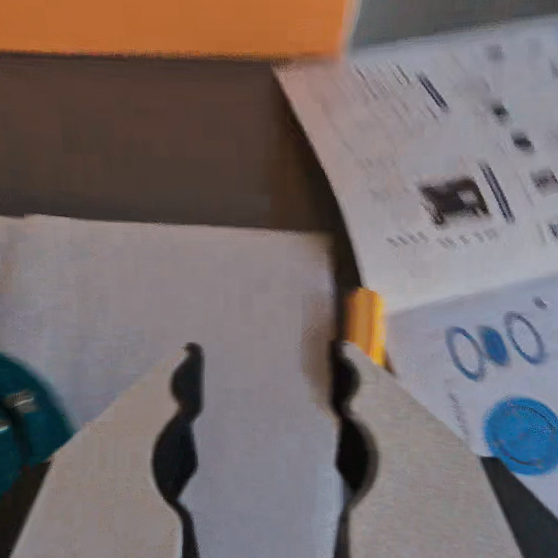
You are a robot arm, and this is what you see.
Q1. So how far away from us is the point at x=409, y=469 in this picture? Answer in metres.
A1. 0.087

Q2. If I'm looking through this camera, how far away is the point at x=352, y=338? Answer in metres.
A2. 0.262

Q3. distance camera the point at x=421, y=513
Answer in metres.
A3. 0.077

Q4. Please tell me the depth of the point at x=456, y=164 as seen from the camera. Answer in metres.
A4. 0.331

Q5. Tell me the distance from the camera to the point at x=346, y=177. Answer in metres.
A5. 0.323

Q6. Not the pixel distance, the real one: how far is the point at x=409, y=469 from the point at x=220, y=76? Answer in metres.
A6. 0.351

